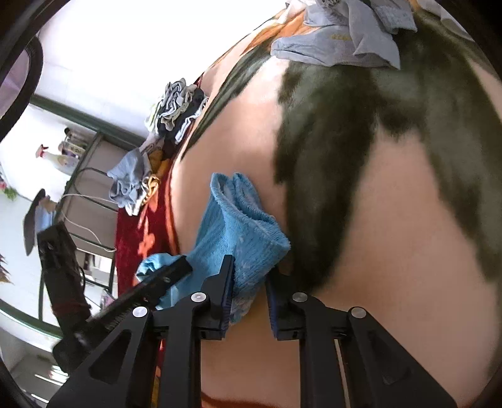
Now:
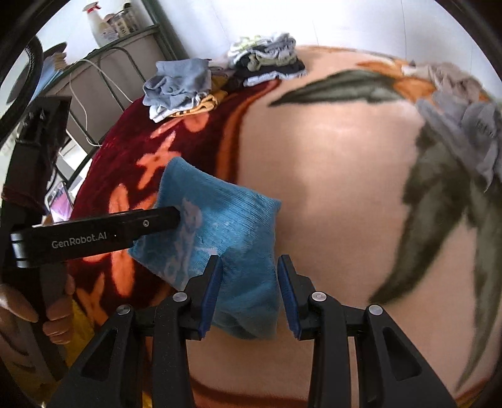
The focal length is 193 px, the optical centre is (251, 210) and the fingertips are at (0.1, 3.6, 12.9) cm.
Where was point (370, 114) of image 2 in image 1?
[238, 105]
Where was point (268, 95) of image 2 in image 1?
[182, 148]
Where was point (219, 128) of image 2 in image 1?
[163, 201]
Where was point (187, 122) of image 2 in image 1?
[151, 205]
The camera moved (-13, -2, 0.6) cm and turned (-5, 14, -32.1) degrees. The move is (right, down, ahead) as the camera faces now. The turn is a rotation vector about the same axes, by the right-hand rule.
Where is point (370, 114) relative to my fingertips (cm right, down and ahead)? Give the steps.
In image 1: (238, 105)
Lens distortion: too large to triangulate
Estimated depth ≈ 17.4 cm
Right of the camera ≈ 14.0 cm
Down from the camera ≈ -11.2 cm
Offset = (right, down, depth) - fingertips = (14.0, -11.2, 17.4) - (0.1, 3.6, 12.9) = (13.9, -14.8, 4.5) cm
Is that point where the fingertips would close? no
